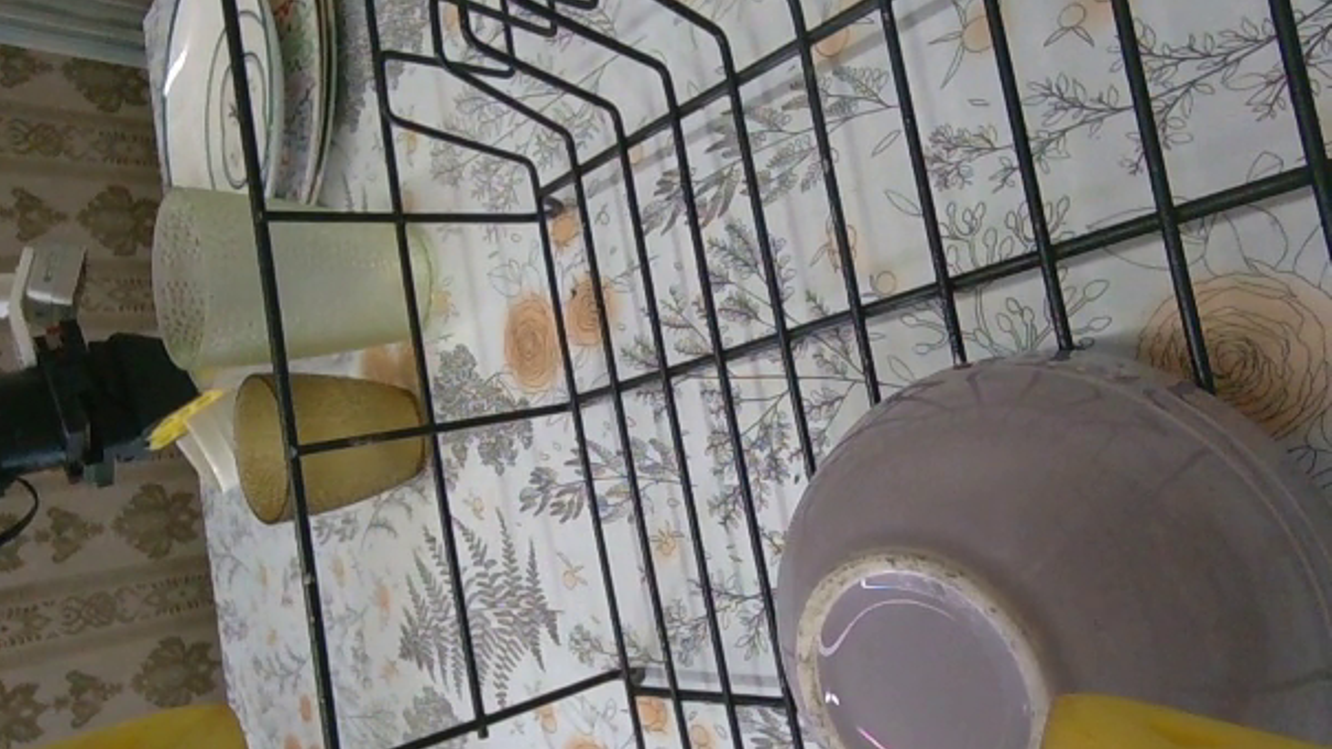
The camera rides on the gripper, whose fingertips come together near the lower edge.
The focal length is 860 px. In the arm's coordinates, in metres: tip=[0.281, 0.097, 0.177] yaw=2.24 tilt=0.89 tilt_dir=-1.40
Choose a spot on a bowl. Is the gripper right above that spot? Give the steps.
Bowl: pixel (1035, 529)
Spot straight below the gripper: (969, 603)
Error right in the image ≈ 0.007 m
Error up in the image ≈ 0.012 m
Image right, in the arm's axes = (cos(yaw), sin(yaw)) = (cos(2.24), sin(2.24)) = (-0.620, 0.784)
Image up, in the arm's axes = (-sin(yaw), cos(yaw)) = (-0.784, -0.620)
Move = error right × image right + error up × image up = 0.007 × (-0.620, 0.784) + 0.012 × (-0.784, -0.620) = (-0.014, -0.002) m
Goal = tip + move = (0.281, 0.097) + (-0.014, -0.002) = (0.267, 0.095) m
Distance to move = √((-0.014)² + (-0.002)²) = 0.014 m
Lined up (within 0.02 m)? 0.014 < 0.02, so yes
